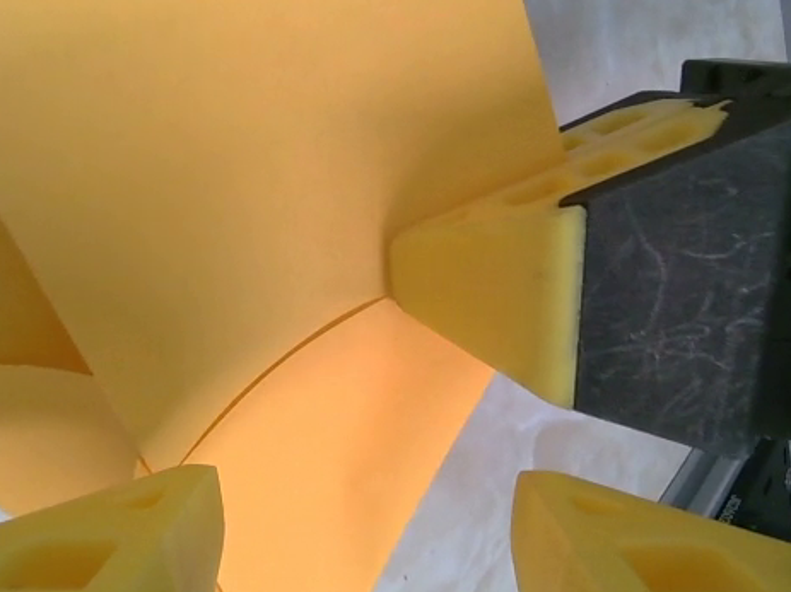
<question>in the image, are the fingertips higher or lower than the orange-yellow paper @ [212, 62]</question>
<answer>lower</answer>
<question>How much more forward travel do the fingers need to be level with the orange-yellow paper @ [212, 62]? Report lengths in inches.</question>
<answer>1.0 inches</answer>
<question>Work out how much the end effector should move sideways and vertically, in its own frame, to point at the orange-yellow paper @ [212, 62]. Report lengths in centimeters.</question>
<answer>2.2 centimeters left; 5.5 centimeters up</answer>
